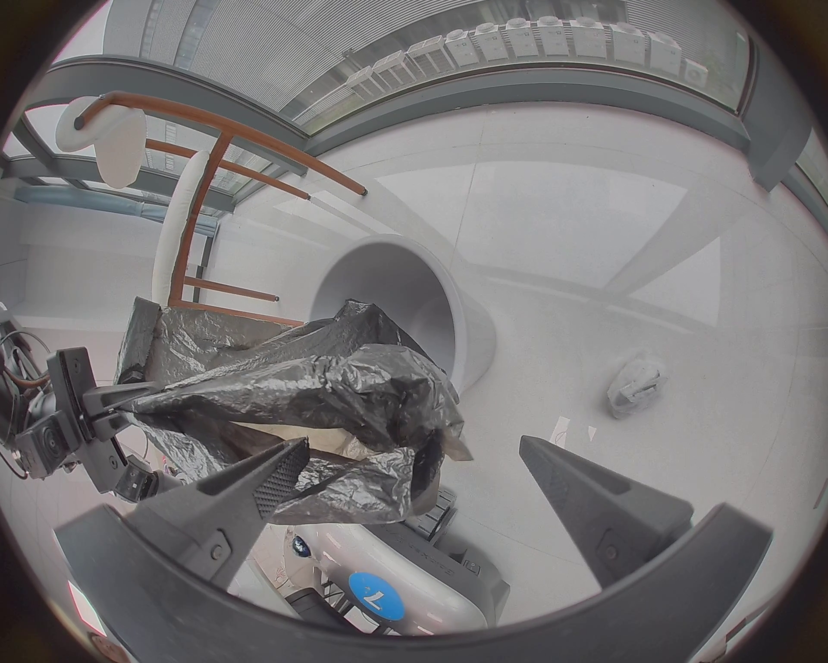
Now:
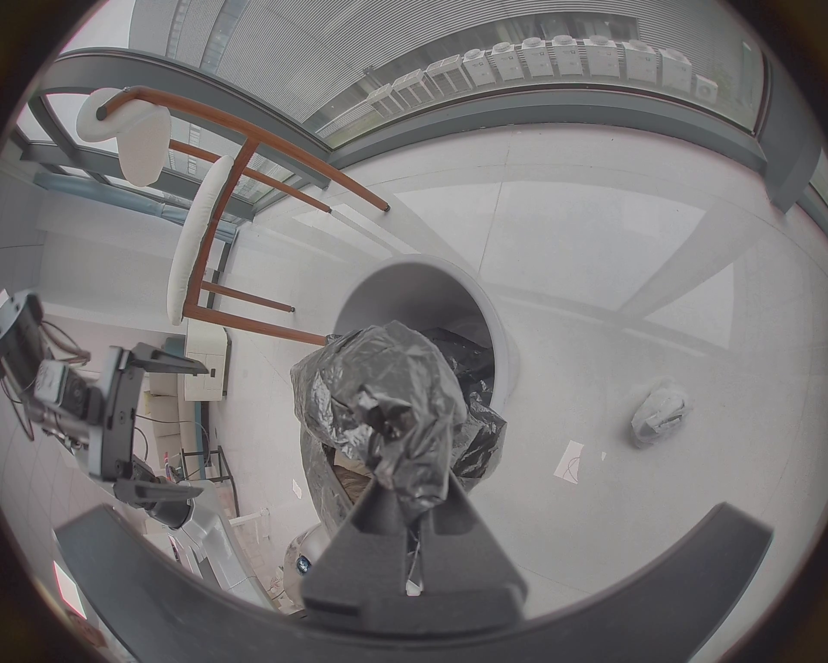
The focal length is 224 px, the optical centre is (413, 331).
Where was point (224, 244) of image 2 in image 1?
[206, 238]
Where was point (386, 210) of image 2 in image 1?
[363, 194]
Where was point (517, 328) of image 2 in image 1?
[494, 305]
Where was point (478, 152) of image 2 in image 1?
[453, 133]
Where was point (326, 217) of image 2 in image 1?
[305, 204]
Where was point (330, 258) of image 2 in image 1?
[312, 245]
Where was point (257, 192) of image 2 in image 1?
[236, 183]
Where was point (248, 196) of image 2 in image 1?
[227, 188]
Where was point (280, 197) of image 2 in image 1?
[259, 187]
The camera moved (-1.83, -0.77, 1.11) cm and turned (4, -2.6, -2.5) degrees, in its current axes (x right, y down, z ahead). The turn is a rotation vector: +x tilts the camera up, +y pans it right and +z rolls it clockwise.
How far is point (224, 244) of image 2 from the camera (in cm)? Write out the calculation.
In image 1: (206, 238)
Lens distortion: too large to triangulate
Estimated depth ≈ 199.2 cm
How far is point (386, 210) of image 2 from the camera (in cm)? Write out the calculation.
In image 1: (363, 194)
Lens distortion: too large to triangulate
Estimated depth ≈ 59.0 cm
